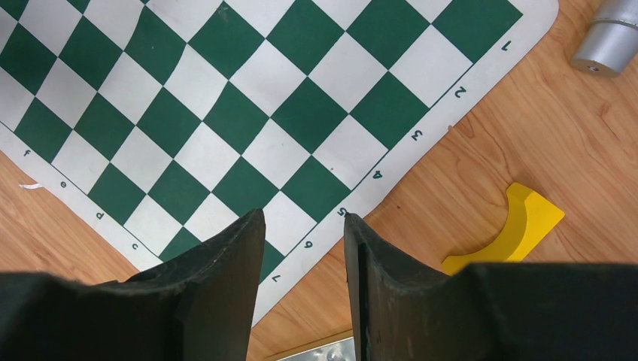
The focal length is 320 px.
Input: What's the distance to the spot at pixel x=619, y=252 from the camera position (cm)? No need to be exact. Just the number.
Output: 21
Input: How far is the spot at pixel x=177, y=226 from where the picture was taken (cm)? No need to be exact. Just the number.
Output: 25
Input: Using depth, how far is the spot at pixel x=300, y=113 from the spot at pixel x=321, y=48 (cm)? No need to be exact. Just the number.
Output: 4
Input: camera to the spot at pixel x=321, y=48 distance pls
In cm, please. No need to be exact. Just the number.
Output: 21
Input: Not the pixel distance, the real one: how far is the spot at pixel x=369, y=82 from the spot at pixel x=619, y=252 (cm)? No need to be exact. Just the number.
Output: 20
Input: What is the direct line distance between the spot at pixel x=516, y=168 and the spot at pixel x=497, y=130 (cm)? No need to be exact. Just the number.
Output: 3
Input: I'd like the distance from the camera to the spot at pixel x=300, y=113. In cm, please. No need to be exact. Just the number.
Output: 22
